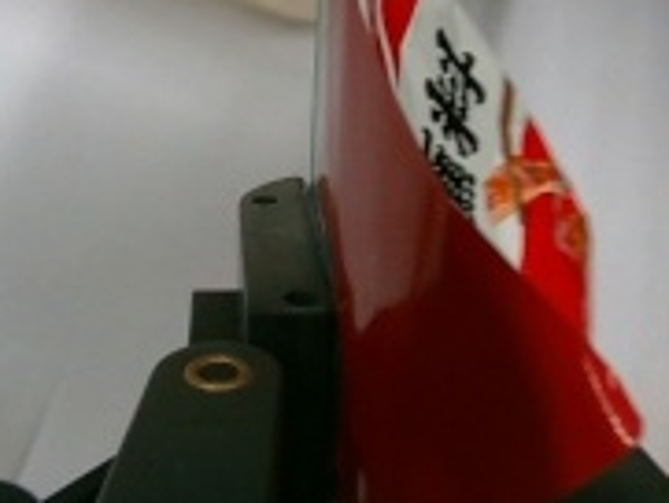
[request] So how far away from us is the surface at 504,379 in this picture? (Unit: inches)
[reply] 2.5
[request] Looking at this photo, would you say the pouch at 441,379 is nearer to the camera than the surface at 208,127? Write 1 for yes and 0 for no.
[reply] 1
[request] How far away from the viewer does the surface at 574,223 sit? (Unit: inches)
[reply] 2.6
[request] closest to cam between the surface at 27,64 and the surface at 582,456?
[reply] surface at 582,456
[request] how far apart the pouch at 441,379 and the surface at 582,456
(Unit: inches)
[reply] 0.5
[request] distance camera the surface at 504,186
(Unit: inches)
[reply] 2.6
